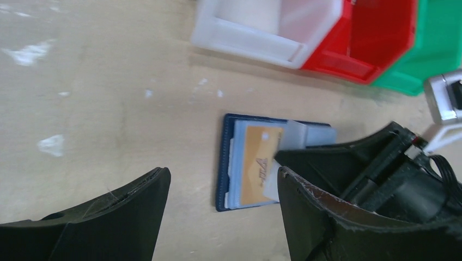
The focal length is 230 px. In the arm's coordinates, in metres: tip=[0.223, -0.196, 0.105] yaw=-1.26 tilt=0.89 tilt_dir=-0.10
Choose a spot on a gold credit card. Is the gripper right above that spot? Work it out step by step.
Gold credit card: pixel (262, 136)
Spot straight below the gripper: (183, 154)
Error right in the picture ≈ 0.085 m
Error up in the picture ≈ 0.017 m
Picture right, in the arm's axes = (cos(yaw), sin(yaw)) = (cos(-1.26), sin(-1.26)) = (0.306, -0.952)
Picture up, in the arm's axes = (-sin(yaw), cos(yaw)) = (0.952, 0.306)
Move = error right · picture right + error up · picture up = 0.085 · (0.306, -0.952) + 0.017 · (0.952, 0.306) = (0.042, -0.076) m
Target = tip + move = (0.223, -0.196) + (0.042, -0.076) = (0.265, -0.272) m
Length of the move = √(0.042² + (-0.076)²) = 0.087 m
Lined up (within 0.02 m)? 0.087 ≥ 0.02, so no
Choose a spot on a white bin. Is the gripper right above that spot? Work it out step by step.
White bin: pixel (262, 37)
Spot straight below the gripper: (183, 154)
Error right in the picture ≈ 0.058 m
Error up in the picture ≈ 0.108 m
Picture right, in the arm's axes = (cos(yaw), sin(yaw)) = (cos(-1.26), sin(-1.26)) = (0.306, -0.952)
Picture up, in the arm's axes = (-sin(yaw), cos(yaw)) = (0.952, 0.306)
Move = error right · picture right + error up · picture up = 0.058 · (0.306, -0.952) + 0.108 · (0.952, 0.306) = (0.121, -0.022) m
Target = tip + move = (0.223, -0.196) + (0.121, -0.022) = (0.344, -0.218) m
Length of the move = √(0.121² + (-0.022)²) = 0.123 m
Lined up (within 0.02 m)? 0.123 ≥ 0.02, so no
